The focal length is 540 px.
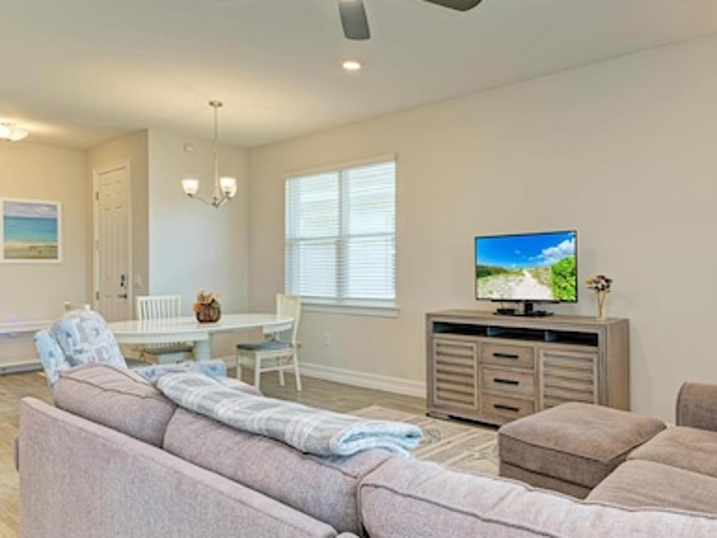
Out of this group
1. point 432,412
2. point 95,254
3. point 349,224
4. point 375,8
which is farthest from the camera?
point 95,254

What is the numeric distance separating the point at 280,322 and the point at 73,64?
2.44 meters

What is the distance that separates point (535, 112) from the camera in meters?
4.12

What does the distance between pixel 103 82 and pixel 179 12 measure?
1.64m

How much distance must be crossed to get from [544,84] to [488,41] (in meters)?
0.84

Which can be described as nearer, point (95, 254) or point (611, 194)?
point (611, 194)

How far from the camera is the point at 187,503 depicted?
1.25 meters

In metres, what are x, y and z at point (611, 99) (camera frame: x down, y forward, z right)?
(-1.23, 3.66, 1.83)

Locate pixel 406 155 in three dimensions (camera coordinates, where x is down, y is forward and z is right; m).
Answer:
(-1.07, 5.11, 0.48)

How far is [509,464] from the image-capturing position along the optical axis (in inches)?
91.1

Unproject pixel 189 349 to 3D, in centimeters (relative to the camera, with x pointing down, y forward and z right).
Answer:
(72, 526, -148)

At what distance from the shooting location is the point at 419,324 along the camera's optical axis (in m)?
5.01

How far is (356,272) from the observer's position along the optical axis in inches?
224

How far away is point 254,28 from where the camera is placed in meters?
3.46

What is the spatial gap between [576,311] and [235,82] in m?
3.20

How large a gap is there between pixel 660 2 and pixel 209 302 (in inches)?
151

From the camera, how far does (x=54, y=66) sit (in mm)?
4343

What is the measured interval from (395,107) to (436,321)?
6.77 ft

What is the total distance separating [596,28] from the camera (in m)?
3.19

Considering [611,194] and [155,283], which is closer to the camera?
[611,194]

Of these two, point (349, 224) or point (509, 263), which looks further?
point (349, 224)

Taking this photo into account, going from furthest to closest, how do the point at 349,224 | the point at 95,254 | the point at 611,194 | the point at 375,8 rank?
the point at 95,254, the point at 349,224, the point at 611,194, the point at 375,8

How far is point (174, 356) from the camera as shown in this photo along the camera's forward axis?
4.96 meters
